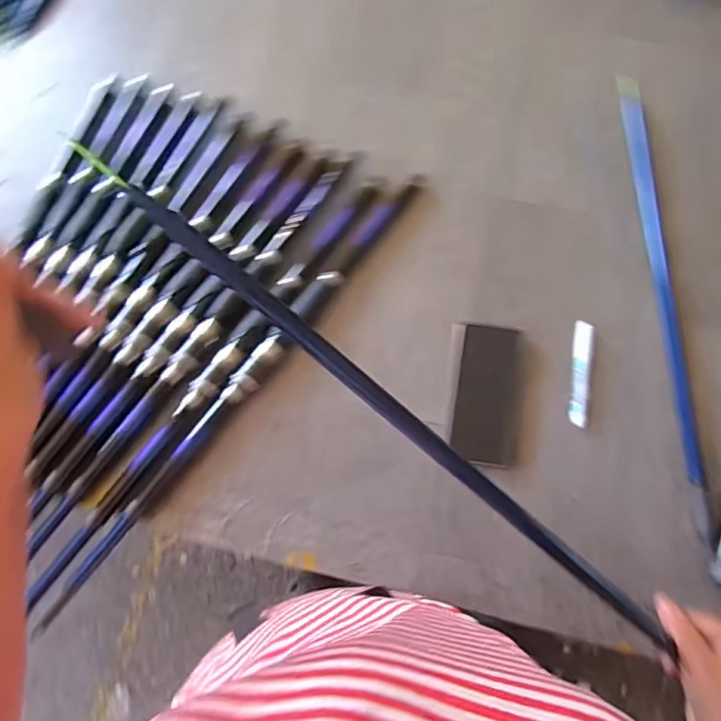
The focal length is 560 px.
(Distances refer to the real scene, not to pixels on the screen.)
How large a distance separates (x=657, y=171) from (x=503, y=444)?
0.410 meters

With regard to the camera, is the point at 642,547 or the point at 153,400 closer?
the point at 642,547

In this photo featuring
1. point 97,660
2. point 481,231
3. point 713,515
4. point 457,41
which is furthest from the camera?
point 97,660

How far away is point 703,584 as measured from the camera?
1.754ft

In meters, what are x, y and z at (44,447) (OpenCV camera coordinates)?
(-0.342, 0.094, 0.600)

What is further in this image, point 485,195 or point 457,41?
point 457,41

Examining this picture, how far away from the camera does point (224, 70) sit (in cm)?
80.7

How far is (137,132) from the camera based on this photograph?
742 millimetres

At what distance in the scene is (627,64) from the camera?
75.1cm

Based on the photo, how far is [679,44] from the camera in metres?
0.742

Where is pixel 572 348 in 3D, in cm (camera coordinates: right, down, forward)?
(23.9, -1.4, 62.7)

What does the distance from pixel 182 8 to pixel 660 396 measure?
86.7 centimetres

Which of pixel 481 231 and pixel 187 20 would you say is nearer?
pixel 481 231

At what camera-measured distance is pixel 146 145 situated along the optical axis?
0.738 meters

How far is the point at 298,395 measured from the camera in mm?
610

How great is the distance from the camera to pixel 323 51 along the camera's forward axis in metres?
0.790

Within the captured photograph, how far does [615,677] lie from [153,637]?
107.7cm

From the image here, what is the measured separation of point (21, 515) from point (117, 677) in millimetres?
1149

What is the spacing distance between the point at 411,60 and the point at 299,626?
727 millimetres

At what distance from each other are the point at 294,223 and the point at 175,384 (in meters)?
0.239

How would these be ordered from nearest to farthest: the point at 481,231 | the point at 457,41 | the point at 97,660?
the point at 481,231 → the point at 457,41 → the point at 97,660

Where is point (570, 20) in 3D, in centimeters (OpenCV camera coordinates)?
(29.6, -47.7, 78.1)

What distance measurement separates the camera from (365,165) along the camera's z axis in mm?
708
